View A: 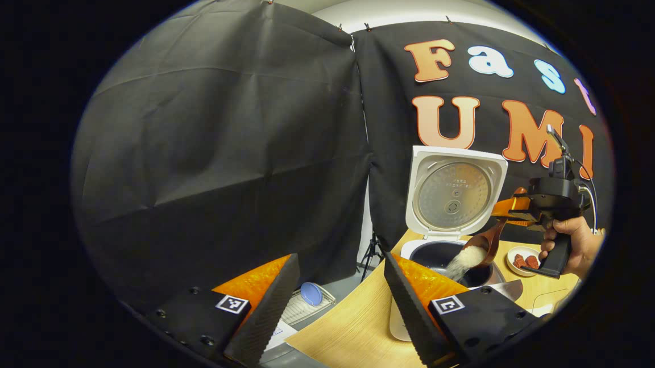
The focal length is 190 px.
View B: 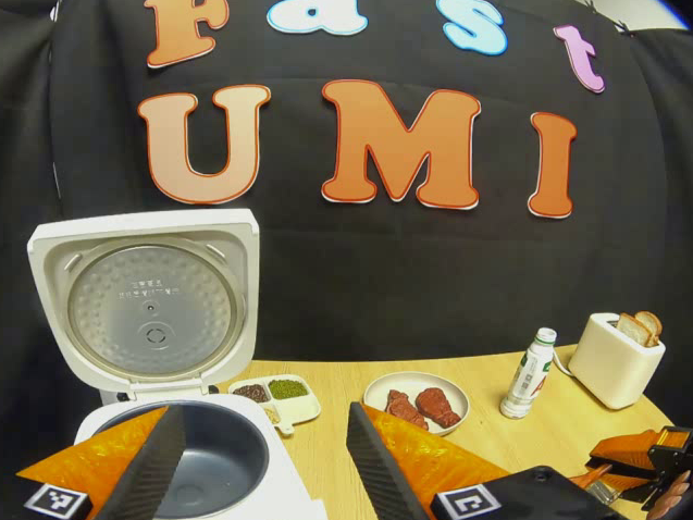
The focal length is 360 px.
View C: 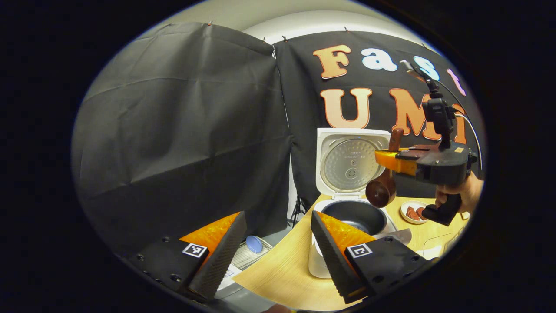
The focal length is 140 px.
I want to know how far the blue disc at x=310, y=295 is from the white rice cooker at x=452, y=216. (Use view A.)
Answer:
118.4 cm
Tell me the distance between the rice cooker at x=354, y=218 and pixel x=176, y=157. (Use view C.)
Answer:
72.1 cm
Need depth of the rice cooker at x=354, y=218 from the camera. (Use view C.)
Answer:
42.0 cm
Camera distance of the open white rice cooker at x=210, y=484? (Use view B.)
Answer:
34.2 cm
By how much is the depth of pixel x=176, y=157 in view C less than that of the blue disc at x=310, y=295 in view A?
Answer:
66.3 cm
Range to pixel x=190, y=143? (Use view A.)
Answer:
37.9 cm
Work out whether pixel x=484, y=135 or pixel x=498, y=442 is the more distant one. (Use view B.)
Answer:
pixel x=484, y=135
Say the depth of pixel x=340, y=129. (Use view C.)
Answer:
36.3 cm
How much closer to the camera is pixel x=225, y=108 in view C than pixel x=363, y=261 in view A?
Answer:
79.2 cm
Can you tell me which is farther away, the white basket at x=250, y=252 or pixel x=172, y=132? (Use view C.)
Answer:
the white basket at x=250, y=252
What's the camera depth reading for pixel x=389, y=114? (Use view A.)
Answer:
91.6 cm
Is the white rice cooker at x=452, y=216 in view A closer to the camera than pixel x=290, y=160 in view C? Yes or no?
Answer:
yes
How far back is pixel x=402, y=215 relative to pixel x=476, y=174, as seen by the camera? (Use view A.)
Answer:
71.0 cm
